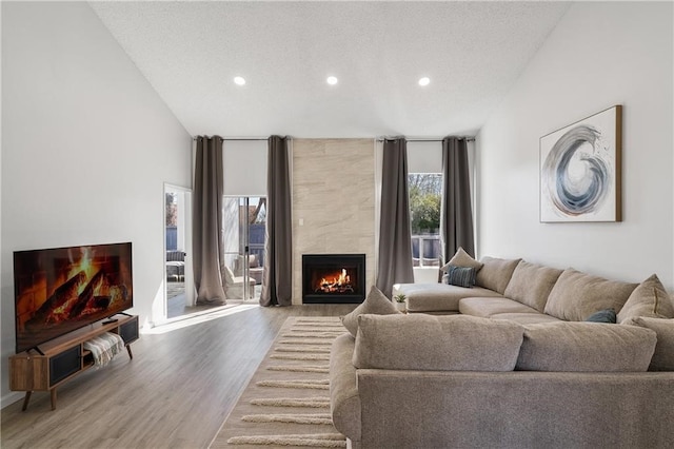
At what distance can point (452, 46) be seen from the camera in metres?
4.32

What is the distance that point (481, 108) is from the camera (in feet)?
18.2

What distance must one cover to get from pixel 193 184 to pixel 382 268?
11.4ft

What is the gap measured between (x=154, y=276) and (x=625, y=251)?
17.1 feet

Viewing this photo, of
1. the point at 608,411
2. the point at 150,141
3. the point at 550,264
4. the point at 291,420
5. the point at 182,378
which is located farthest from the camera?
the point at 150,141

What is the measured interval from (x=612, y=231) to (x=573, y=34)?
6.50 ft

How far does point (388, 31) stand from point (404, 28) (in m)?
0.18

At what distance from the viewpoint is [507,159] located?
208 inches

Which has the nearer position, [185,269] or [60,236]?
[60,236]

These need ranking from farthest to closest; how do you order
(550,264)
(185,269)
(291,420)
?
(185,269) > (550,264) > (291,420)

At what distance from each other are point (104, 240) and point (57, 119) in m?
1.28

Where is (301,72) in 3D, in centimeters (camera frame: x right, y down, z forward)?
(-45, -193, 483)

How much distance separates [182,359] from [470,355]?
3.07m

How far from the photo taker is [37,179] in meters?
3.11

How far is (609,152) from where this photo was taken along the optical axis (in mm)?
3240

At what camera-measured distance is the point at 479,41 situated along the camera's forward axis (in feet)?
13.9

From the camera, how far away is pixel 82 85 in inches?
146

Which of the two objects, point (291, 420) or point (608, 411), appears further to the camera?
point (291, 420)

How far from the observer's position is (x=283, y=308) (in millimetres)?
6137

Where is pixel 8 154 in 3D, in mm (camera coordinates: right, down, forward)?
(-2450, -523, 2842)

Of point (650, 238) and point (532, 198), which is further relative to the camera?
point (532, 198)

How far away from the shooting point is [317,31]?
4.18m

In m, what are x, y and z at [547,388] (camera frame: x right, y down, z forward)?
(0.88, 0.69, 1.60)
